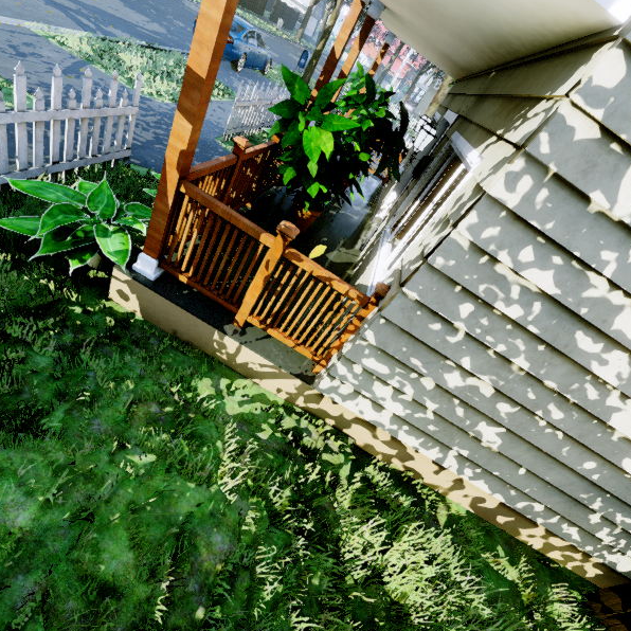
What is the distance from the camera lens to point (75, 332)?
8.77 feet

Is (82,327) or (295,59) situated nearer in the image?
(82,327)

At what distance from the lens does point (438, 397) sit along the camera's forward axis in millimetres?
2719

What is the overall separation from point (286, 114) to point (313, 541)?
3.84 m

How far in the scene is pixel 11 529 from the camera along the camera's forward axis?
70.9 inches

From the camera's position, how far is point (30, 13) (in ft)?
23.6

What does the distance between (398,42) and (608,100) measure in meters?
99.3

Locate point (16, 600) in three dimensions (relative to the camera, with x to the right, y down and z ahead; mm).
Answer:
(-1450, 1384, 1647)

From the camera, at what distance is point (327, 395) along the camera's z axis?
301 cm

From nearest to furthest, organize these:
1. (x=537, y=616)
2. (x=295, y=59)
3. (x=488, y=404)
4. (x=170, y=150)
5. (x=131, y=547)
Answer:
(x=131, y=547)
(x=170, y=150)
(x=488, y=404)
(x=537, y=616)
(x=295, y=59)

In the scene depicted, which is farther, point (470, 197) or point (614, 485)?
point (614, 485)

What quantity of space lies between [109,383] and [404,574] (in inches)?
107

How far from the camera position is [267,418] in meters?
3.00

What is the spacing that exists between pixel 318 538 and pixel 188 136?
2.97 meters

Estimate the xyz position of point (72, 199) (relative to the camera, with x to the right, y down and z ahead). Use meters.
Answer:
(-2.11, -1.00, 2.94)

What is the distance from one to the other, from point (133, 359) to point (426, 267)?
2386mm

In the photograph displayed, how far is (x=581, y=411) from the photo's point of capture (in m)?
2.46

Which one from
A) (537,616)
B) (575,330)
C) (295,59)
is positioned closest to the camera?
(575,330)

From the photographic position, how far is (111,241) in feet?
9.37

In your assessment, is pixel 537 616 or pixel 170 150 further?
pixel 537 616

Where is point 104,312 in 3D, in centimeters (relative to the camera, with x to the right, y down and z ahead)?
(-184, -2, 296)

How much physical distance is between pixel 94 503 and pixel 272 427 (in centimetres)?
134

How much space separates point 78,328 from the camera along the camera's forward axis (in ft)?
8.92
